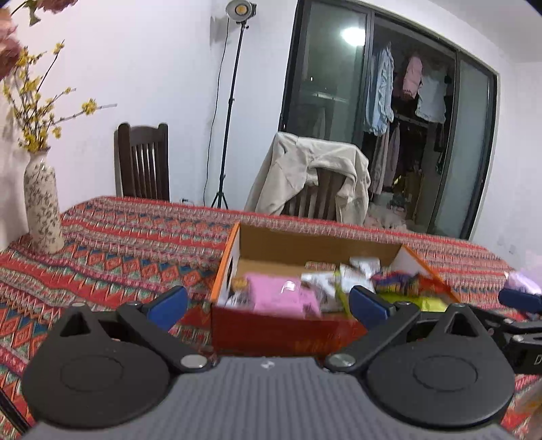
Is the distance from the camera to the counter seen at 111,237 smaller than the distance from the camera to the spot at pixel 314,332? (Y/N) N.
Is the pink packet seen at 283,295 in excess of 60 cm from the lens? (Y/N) N.
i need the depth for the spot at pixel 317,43 167.7 cm.
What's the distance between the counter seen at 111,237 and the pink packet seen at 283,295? 38.2 cm.
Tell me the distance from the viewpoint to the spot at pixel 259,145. 183.4 cm.
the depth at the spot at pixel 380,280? 34.7 cm.
